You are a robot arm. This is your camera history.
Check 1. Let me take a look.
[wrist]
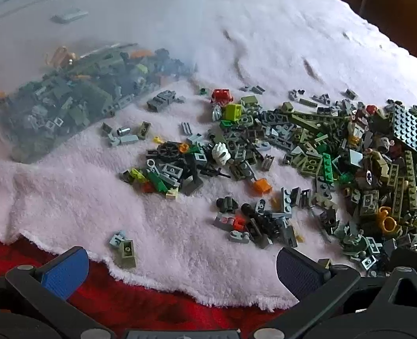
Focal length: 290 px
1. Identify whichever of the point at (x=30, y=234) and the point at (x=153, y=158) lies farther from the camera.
point at (x=153, y=158)
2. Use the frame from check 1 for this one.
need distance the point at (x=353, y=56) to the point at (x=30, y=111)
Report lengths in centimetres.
53.8
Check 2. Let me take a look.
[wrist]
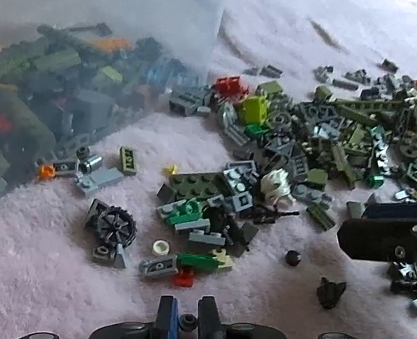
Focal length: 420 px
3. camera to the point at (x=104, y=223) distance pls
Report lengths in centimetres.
19.0
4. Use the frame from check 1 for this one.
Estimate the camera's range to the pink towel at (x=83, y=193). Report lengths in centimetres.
22.4
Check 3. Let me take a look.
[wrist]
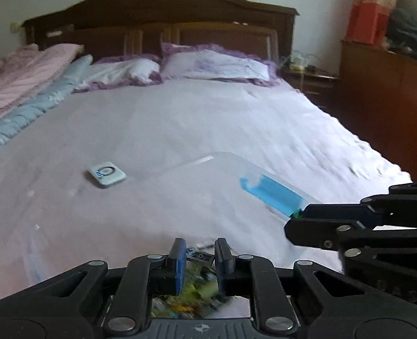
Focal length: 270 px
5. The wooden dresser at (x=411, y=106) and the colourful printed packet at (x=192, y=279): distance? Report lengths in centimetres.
163.1
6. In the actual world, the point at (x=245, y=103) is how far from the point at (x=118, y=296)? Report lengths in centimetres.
112.2
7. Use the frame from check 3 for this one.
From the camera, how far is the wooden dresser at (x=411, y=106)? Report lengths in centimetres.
124.3
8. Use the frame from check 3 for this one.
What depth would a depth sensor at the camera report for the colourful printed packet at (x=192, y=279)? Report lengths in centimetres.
32.7
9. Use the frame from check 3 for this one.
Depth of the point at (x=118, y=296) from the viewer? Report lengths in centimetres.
7.0
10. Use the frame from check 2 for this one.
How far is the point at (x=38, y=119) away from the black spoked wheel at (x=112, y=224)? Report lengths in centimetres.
6.3
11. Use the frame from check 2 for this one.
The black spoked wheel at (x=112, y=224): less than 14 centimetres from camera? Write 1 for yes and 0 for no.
0
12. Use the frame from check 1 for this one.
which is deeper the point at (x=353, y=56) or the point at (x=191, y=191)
point at (x=353, y=56)
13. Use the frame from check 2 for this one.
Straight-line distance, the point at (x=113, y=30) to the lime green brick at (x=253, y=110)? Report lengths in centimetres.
10.5
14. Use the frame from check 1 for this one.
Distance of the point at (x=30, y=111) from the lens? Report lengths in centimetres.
21.1
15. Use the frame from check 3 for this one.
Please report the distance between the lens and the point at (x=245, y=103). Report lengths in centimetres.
112.8
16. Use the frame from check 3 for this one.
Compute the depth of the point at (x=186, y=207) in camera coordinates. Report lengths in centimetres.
49.5
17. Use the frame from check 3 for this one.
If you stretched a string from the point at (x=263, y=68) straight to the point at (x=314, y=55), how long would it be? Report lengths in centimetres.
47.7
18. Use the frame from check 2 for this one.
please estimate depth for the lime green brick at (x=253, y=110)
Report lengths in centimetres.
26.4
